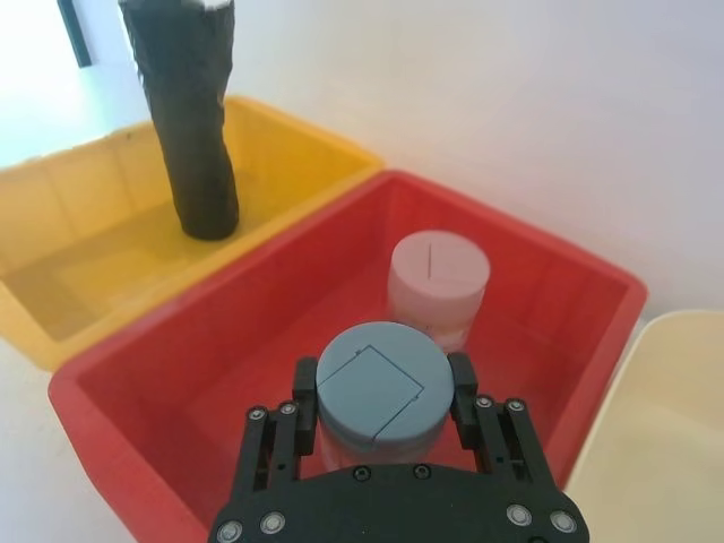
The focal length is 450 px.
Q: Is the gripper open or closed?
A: The gripper is closed around a container with a blue-grey lid.
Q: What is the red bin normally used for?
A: It is normally used for holding or sorting items.
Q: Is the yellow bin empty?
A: No, there is a black wrapped object in it.
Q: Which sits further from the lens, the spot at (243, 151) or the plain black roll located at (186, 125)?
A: The spot at (243, 151).
